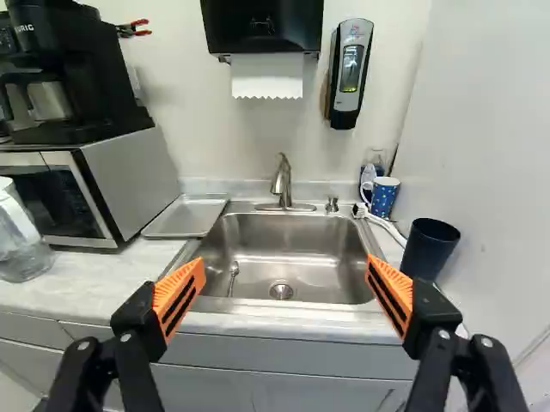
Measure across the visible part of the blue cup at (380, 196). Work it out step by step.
True size ≈ 7.5 cm
Opposite edges: (372, 196), (394, 198)
Size in pixels = √((394 - 372)² + (198 - 196)²) = 22 px
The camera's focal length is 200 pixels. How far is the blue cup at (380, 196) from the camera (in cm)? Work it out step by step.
Depth = focal length · true size / size in pixels = 200 · 7.5 / 22 = 68.2 cm
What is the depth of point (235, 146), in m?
0.855
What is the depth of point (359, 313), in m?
0.450
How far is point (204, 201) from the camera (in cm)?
91.2
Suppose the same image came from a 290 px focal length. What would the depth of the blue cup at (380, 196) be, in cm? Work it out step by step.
Depth = focal length · true size / size in pixels = 290 · 7.5 / 22 = 98.9 cm
